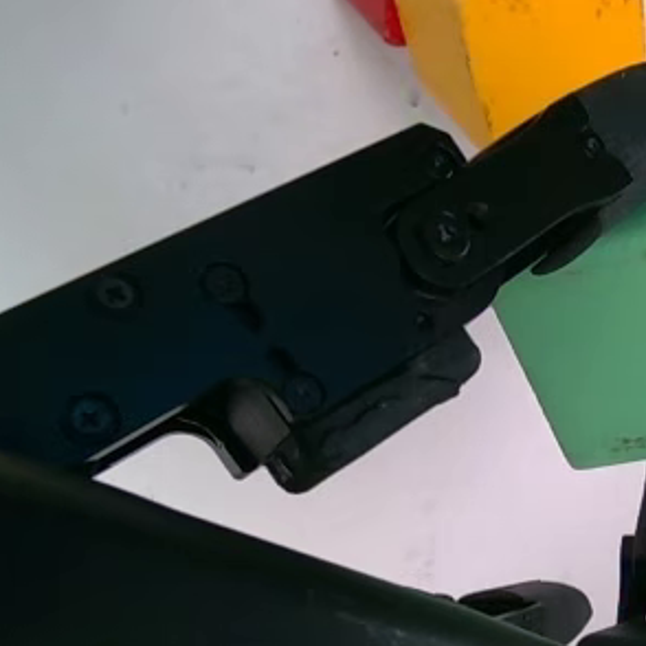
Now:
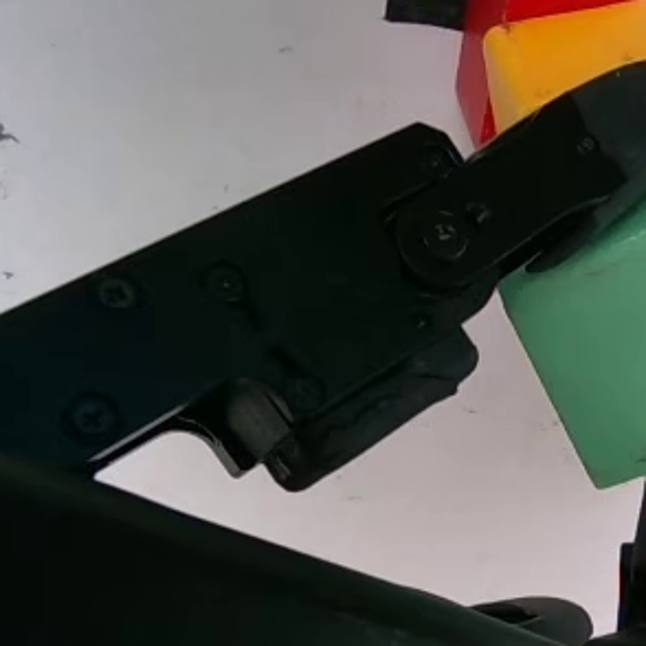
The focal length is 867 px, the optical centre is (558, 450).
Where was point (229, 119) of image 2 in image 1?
[115, 46]
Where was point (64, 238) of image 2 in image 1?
out of view
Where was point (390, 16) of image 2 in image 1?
out of view
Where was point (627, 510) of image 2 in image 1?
hidden
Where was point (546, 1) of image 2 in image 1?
out of view
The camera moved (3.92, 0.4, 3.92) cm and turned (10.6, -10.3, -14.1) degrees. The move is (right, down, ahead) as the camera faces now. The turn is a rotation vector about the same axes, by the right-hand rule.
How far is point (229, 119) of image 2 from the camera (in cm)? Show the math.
Match in image 1: (115, 46)
Lens distortion: too large to triangulate
Depth ≈ 24.5 cm
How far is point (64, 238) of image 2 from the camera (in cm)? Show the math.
Match in image 1: out of view, so can't triangulate
Depth ≈ 25.8 cm
